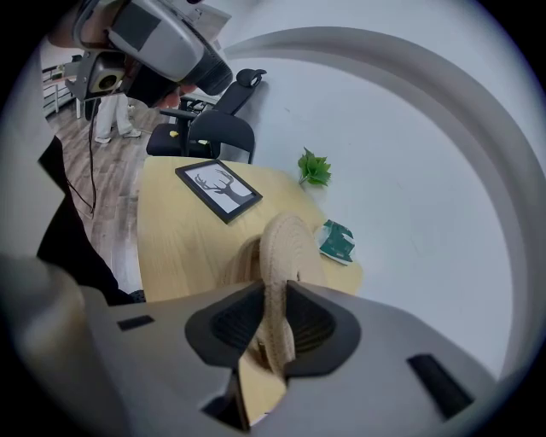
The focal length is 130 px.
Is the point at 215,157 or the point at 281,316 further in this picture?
the point at 215,157

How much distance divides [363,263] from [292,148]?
26.43 inches

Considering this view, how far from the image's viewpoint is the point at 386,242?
401 mm

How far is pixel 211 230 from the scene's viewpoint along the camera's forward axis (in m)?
0.252

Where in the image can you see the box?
[235, 260]

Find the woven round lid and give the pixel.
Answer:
(287, 243)

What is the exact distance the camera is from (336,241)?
1.202 ft

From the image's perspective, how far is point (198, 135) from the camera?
0.604m

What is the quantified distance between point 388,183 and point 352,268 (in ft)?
1.149

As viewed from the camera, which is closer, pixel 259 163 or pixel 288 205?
pixel 288 205

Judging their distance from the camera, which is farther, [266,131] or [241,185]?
[266,131]

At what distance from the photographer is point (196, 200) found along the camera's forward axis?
27.5 centimetres

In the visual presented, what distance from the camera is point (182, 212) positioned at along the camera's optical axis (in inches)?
9.41

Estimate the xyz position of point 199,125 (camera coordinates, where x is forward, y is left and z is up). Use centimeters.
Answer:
(57.8, 43.5, 52.8)

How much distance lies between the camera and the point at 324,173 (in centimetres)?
53.7

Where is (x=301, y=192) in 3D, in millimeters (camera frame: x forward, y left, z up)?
(604, -124, 125)

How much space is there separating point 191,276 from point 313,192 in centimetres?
58.1

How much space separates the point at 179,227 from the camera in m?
0.216

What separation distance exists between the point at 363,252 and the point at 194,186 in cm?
63.5
